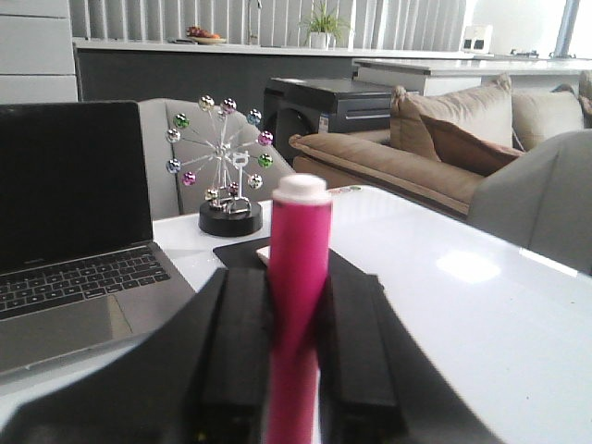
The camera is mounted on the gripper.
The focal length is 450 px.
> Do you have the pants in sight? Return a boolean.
False
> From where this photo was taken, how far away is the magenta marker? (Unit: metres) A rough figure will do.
0.11m
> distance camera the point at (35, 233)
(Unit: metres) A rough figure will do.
0.59m
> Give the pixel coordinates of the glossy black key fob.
Not in the image
